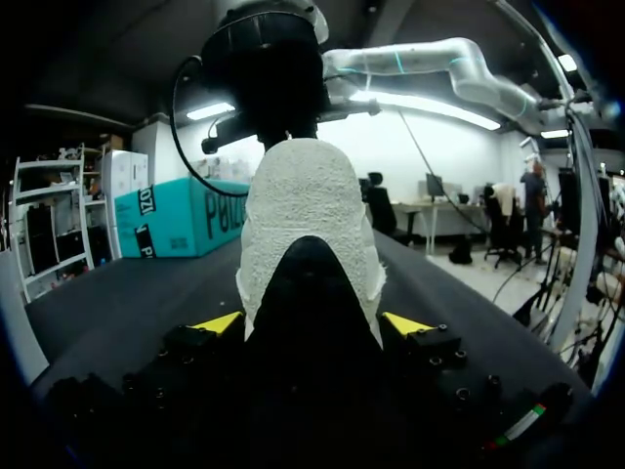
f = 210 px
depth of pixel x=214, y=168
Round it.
That's 313 cm.
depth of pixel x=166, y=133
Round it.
That's 268 cm.
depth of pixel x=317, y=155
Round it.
That's 9 cm.
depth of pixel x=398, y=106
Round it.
That's 285 cm.
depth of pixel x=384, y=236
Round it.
That's 48 cm.
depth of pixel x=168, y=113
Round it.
That's 251 cm.
